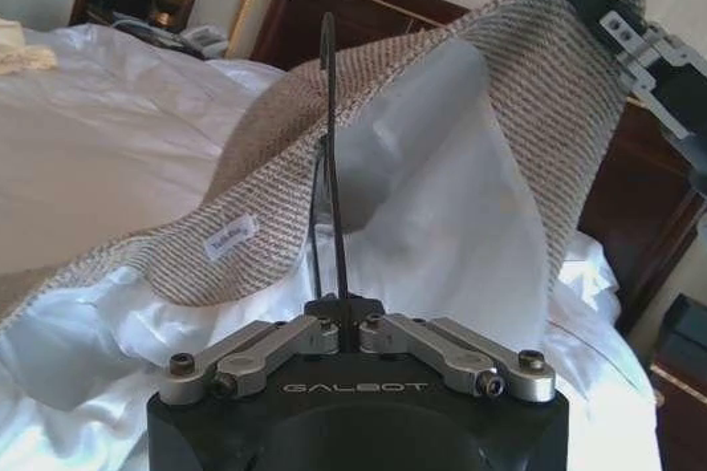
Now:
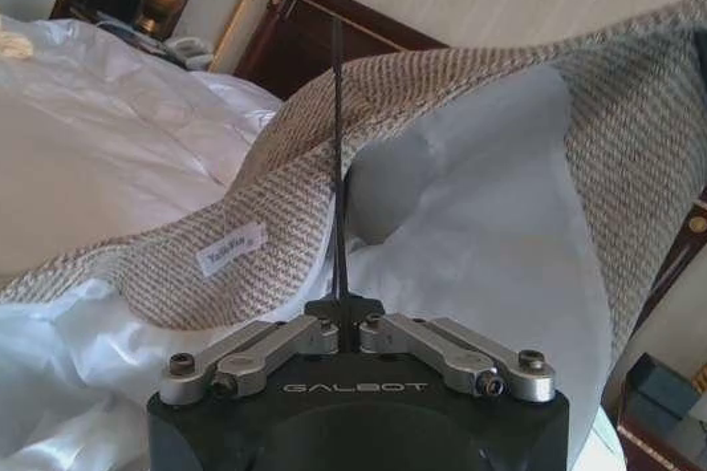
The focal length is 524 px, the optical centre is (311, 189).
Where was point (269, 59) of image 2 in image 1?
[283, 38]
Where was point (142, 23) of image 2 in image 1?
[157, 17]
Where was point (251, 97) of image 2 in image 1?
[267, 79]
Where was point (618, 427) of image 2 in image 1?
[651, 367]
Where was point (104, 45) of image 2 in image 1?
[122, 46]
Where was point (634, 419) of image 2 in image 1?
[670, 359]
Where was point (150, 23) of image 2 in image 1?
[165, 16]
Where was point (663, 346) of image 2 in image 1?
[698, 286]
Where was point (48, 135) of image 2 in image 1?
[78, 140]
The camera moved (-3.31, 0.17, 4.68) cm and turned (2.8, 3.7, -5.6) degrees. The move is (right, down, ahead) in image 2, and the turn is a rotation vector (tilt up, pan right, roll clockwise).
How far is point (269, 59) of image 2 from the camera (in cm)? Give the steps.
Same point in image 1: (283, 38)
Lens distortion: small
Without the rotation = (283, 38) rotated by (-2.8, -3.7, 5.6) degrees = (263, 61)
Disparity in x = 263 - 269 = -6 px, too small to triangulate
Depth by eye ~ 238.5 cm
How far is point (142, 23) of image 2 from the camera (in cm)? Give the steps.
Same point in image 1: (157, 17)
Lens distortion: small
Without the rotation = (157, 17) rotated by (-2.8, -3.7, 5.6) degrees = (139, 26)
Disparity in x = 139 - 142 = -3 px, too small to triangulate
Depth by eye ~ 255.3 cm
